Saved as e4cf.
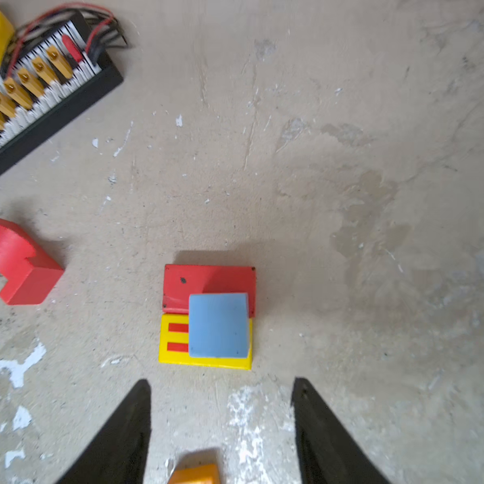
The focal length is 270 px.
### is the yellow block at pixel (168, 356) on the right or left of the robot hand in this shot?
left

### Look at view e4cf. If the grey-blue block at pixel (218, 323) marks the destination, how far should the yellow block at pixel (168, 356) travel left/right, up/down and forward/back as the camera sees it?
0.032 metres right / 0.029 metres up / 0.031 metres back

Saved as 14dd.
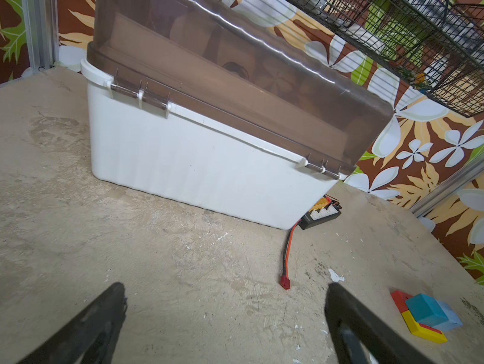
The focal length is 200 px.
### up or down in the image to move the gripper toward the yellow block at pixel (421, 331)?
down

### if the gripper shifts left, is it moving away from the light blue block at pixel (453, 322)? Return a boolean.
true

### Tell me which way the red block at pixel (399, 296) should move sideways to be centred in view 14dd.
left

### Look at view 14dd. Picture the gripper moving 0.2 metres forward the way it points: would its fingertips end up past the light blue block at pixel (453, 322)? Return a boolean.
true

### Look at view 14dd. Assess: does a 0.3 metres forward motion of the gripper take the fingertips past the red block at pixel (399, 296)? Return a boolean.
true

